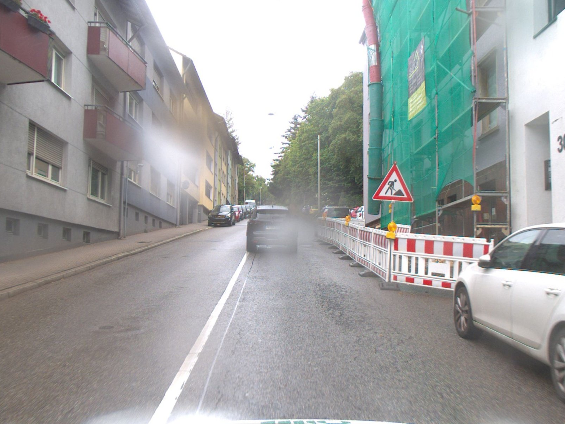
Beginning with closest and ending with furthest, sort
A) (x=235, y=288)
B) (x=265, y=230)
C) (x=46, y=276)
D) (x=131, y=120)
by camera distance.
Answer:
(x=235, y=288) < (x=46, y=276) < (x=265, y=230) < (x=131, y=120)

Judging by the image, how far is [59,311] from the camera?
868 cm

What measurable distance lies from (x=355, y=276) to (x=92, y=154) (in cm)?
1128

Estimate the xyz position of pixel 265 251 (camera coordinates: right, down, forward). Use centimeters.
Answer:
(-60, 132, 2024)

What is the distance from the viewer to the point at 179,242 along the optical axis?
24.8 meters

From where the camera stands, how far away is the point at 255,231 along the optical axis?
19249 mm

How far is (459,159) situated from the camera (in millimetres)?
13790

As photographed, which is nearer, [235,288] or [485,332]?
[485,332]

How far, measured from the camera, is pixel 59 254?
55.0 ft

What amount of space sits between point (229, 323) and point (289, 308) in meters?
1.51

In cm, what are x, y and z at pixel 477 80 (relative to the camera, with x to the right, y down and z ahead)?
(537, -344, 1572)

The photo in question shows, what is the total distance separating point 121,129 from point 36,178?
5.89m

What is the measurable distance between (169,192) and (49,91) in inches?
812

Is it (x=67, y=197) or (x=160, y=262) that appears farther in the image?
(x=67, y=197)

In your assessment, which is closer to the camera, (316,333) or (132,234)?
(316,333)

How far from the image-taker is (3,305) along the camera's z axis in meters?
9.23

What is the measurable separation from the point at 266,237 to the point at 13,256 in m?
7.99

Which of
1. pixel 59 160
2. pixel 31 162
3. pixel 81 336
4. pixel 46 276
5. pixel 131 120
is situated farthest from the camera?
pixel 131 120

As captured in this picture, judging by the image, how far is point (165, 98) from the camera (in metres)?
34.3

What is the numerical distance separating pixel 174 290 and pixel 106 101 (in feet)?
45.3

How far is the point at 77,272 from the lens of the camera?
13.4m

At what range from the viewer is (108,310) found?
8.78m

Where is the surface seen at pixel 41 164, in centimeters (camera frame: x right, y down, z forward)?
(-706, -133, 1661)
